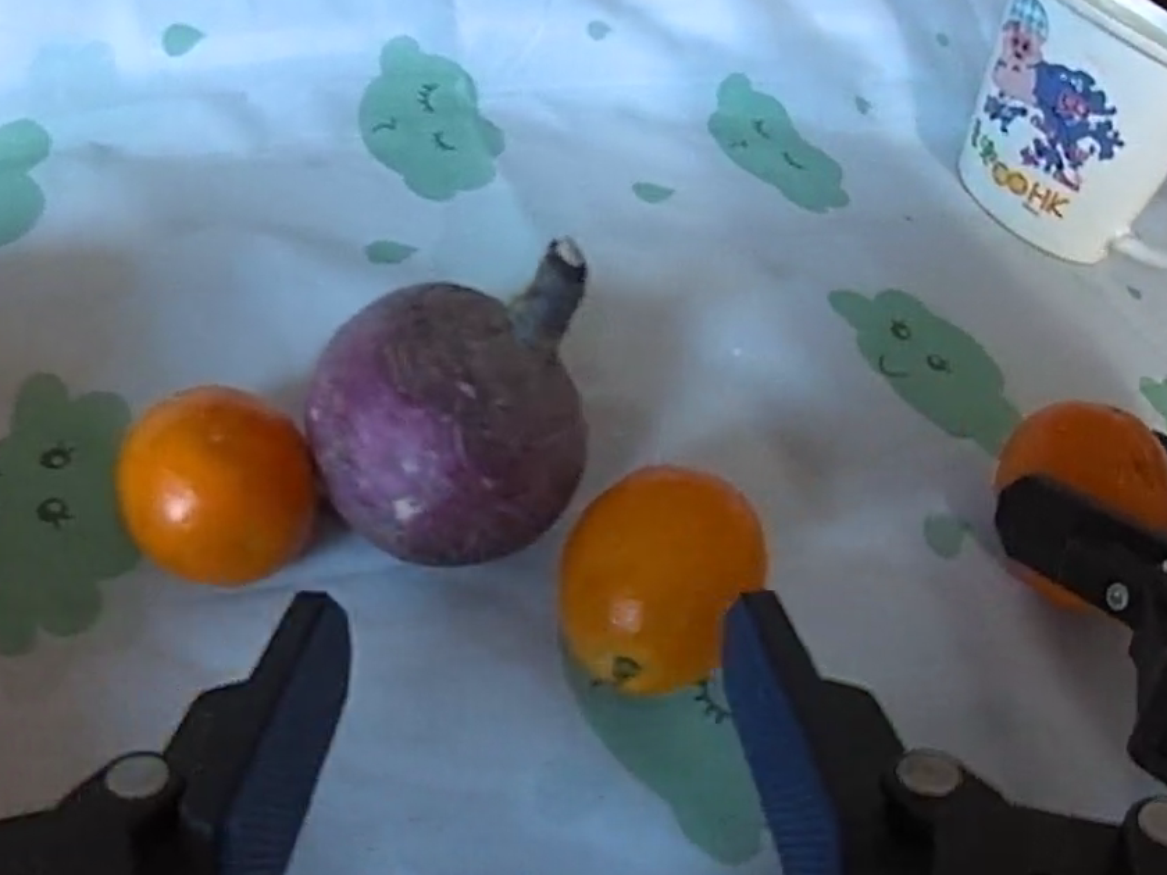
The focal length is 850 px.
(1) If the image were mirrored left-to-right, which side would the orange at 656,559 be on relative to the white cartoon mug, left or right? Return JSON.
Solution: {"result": "right"}
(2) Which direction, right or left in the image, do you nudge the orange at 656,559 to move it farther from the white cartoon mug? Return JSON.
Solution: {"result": "left"}
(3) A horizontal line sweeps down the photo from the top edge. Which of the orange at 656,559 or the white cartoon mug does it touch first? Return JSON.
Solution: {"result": "the white cartoon mug"}
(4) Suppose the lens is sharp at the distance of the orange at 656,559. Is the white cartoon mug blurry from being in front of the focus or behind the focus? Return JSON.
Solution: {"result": "behind the focus"}
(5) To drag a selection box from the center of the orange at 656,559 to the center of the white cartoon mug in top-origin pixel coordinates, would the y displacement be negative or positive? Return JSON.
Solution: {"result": "negative"}
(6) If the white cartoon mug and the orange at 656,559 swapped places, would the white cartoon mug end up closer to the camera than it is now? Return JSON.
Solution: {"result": "yes"}
